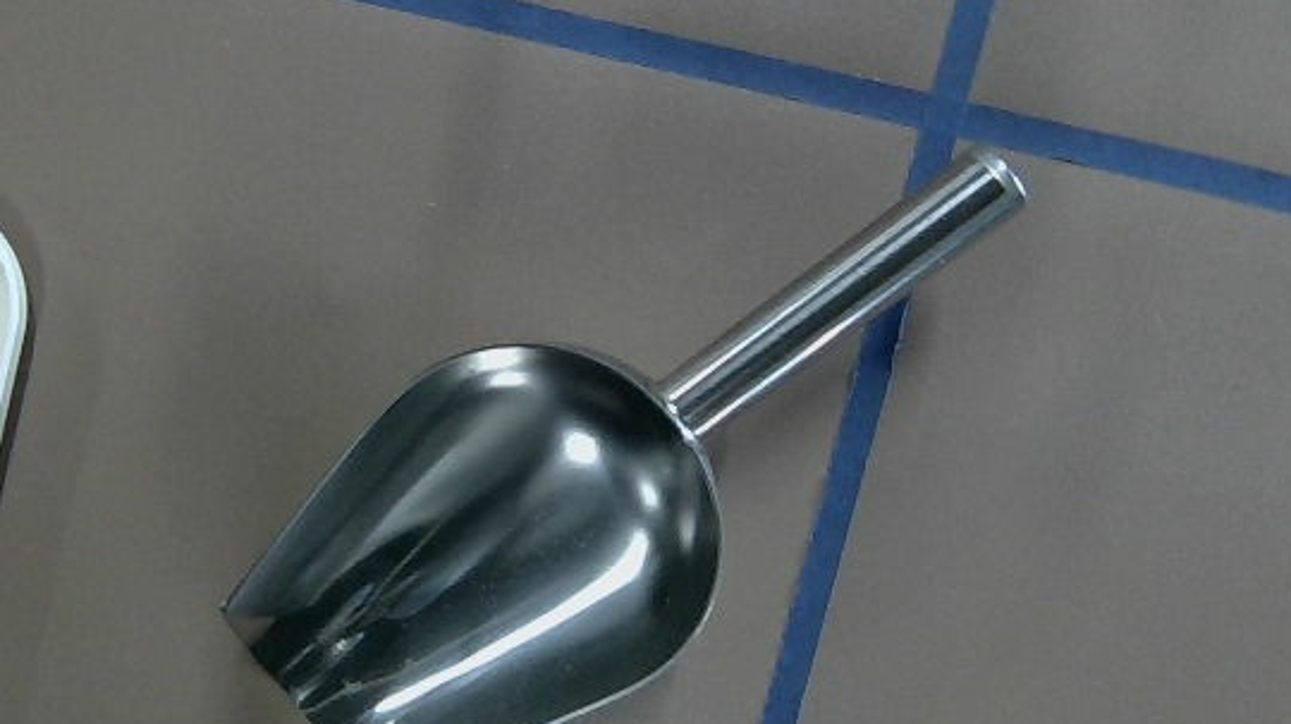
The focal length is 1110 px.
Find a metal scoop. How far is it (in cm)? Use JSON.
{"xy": [500, 562], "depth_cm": 29.1}
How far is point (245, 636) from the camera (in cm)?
30.7
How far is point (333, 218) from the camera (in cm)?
31.8
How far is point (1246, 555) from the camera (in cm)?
30.3
